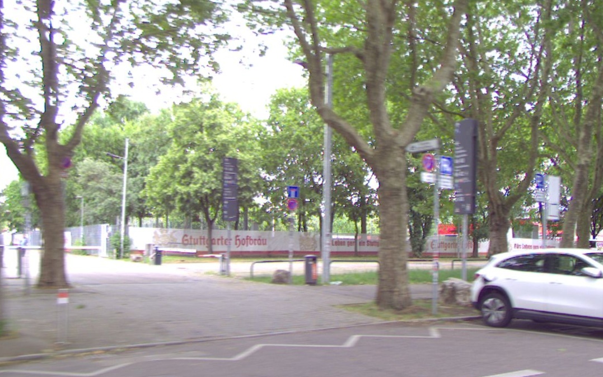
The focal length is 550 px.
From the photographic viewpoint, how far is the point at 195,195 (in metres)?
39.1

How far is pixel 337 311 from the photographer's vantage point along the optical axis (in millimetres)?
13029

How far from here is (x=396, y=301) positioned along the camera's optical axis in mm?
13563

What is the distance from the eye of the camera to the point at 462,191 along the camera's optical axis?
661 inches

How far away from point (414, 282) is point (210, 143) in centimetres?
2325

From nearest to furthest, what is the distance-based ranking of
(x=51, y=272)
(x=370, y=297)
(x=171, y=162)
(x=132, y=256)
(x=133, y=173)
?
(x=370, y=297) < (x=51, y=272) < (x=132, y=256) < (x=171, y=162) < (x=133, y=173)

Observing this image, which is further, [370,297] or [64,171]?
[64,171]

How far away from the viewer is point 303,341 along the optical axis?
29.8 ft

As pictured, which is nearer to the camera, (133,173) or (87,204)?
(87,204)

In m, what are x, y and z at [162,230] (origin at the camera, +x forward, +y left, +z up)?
(41.83, 10.75, -3.11)

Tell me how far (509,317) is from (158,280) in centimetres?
1127

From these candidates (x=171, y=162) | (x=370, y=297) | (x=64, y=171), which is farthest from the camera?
(x=171, y=162)

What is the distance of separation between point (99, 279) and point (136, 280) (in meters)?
1.22

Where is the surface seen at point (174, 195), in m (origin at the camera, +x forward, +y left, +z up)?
(39.97, 9.37, -0.45)

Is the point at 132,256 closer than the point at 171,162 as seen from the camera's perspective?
Yes

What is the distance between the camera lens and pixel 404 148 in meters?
14.0

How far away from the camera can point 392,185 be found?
1405 cm

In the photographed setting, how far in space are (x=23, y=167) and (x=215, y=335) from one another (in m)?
9.14

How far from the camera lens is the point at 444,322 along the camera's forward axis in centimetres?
1157

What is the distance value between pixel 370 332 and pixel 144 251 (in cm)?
3298

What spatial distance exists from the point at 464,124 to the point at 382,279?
5790mm

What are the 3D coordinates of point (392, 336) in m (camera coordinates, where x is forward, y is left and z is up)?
(9.47, -1.56, -2.47)

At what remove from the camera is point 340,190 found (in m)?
47.8
